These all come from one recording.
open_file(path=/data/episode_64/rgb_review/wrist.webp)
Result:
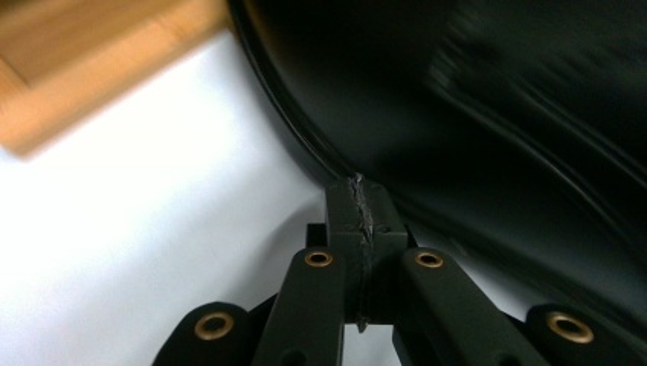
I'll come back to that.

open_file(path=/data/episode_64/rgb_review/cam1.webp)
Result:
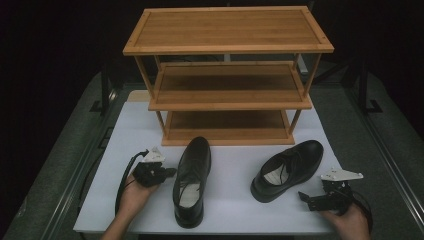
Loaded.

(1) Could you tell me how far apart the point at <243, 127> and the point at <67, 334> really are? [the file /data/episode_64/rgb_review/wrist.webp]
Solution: Estimated: 0.096 meters.
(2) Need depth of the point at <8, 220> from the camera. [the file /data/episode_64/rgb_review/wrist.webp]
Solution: It's 0.122 meters away.
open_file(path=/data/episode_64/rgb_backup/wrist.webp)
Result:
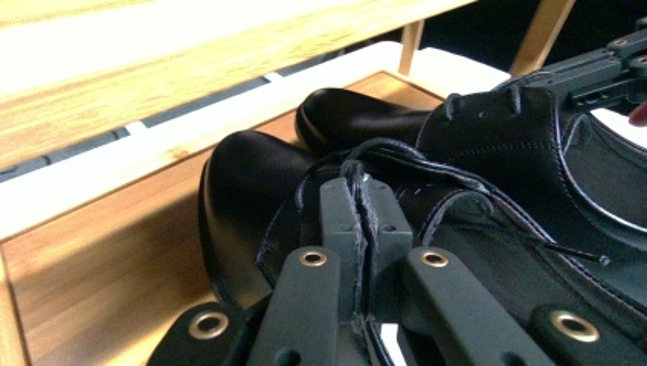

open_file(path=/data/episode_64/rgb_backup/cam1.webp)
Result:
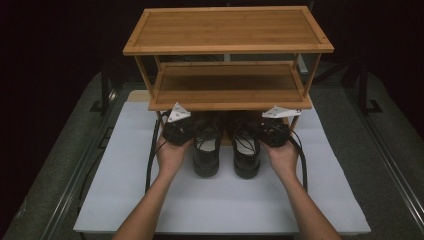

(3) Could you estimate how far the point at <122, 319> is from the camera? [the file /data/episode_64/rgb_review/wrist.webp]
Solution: It's roughly 0.112 meters from the lens.
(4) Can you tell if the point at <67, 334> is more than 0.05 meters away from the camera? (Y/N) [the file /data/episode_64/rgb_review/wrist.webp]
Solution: Y.
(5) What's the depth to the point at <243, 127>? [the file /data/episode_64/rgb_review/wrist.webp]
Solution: I'd say 0.143 meters.
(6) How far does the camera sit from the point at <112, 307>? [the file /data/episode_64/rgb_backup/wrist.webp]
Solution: The camera is 0.213 meters from the point at <112, 307>.
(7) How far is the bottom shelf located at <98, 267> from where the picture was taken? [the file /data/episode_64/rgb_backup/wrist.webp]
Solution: Looks like 0.232 meters.
